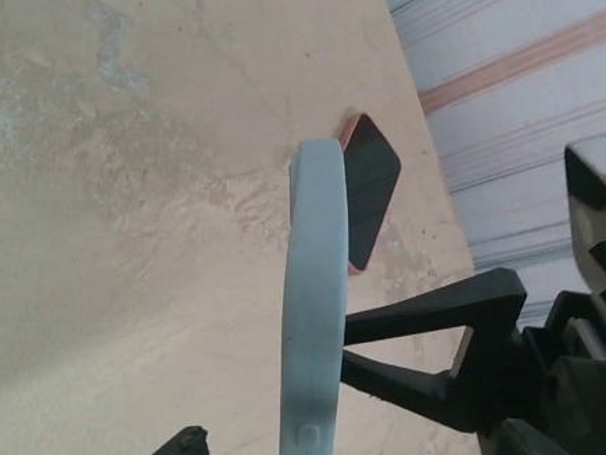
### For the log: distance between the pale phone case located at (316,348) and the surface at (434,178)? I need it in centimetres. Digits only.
53.6

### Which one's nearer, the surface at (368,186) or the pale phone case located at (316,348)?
pale phone case located at (316,348)

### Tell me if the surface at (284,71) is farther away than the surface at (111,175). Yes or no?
yes

